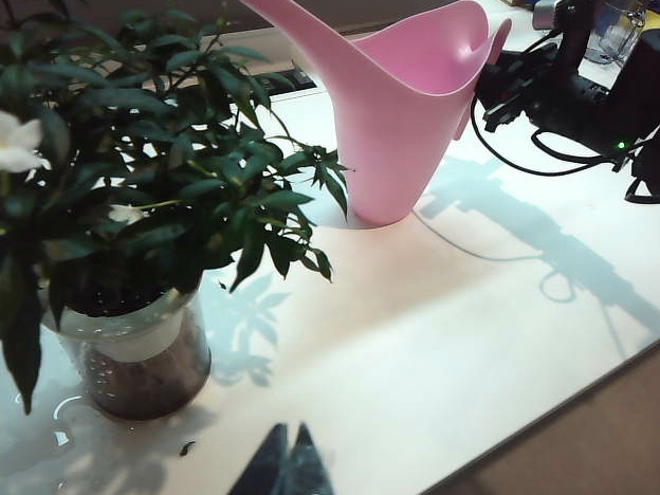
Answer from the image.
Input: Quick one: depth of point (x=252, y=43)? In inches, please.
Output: 30.9 in
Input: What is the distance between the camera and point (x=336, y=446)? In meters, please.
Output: 0.403 m
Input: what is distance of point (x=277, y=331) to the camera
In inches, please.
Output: 18.6 in
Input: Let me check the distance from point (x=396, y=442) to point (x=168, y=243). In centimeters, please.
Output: 30.1 cm
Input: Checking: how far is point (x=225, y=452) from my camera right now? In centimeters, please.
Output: 39.2 cm
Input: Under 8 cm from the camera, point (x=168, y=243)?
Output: No
